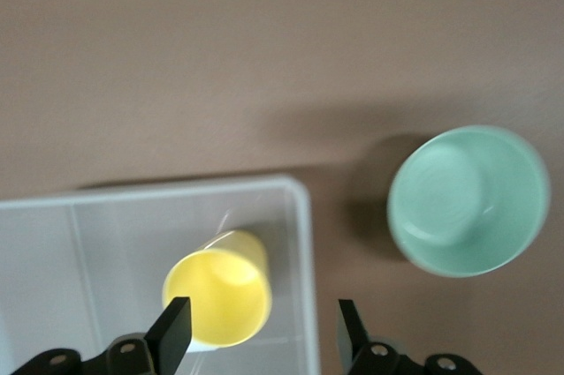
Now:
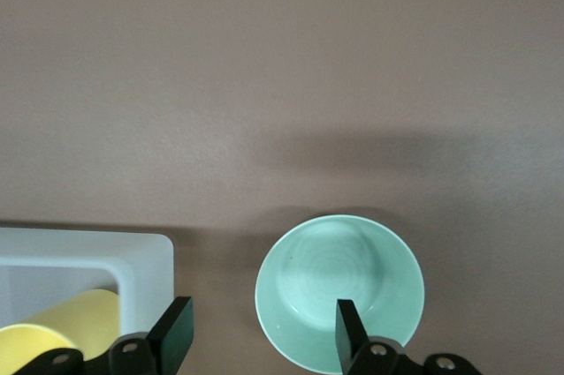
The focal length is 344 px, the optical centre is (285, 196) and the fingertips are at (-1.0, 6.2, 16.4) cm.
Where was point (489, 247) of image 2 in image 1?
out of view
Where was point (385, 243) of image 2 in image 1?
[498, 153]
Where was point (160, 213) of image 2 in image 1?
[278, 156]
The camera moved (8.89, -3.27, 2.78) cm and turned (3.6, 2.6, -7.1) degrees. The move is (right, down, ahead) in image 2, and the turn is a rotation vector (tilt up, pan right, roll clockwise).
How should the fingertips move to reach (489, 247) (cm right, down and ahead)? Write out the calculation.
Same point in image 1: out of view, so can't triangulate
Depth: about 28.2 cm
Right of the camera: about 16.9 cm
Down from the camera: about 4.3 cm
Offset = (right, down, depth) - fingertips = (16.9, 4.3, 28.2) - (-1.0, 6.2, 16.4) = (17.9, -1.9, 11.8) cm
Is that point where the fingertips would close? no
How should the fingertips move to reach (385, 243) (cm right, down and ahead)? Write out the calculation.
Same point in image 1: (498, 153)
Lens distortion: small
Corrected for the turn = (498, 153) rotated by (-3.6, -2.6, 7.1) degrees = (479, 200)
Shift in x = 479 - 385 = 94 px
Pixels from centre = 479 - 285 = 194 px
Depth = (focal length * move right - pixels from centre * move ahead) / shift = (344 * 8.89 - 194 * 2.78) / 94 = (3058.16 - 539.32) / 94 = 2518.84 / 94 = 26.8 cm
Right of the camera = (x - centre x) * depth / focal length = (385 - 285) * 26.8 / 344 = 7.8 cm
Down from the camera = (y - centre y) * depth / focal length = (243 - 196) * 26.8 / 344 = 3.7 cm
Offset = (right, down, depth) - fingertips = (7.8, 3.7, 26.8) - (-1.0, 6.2, 16.4) = (8.8, -2.5, 10.4) cm
Is that point where the fingertips would close? no
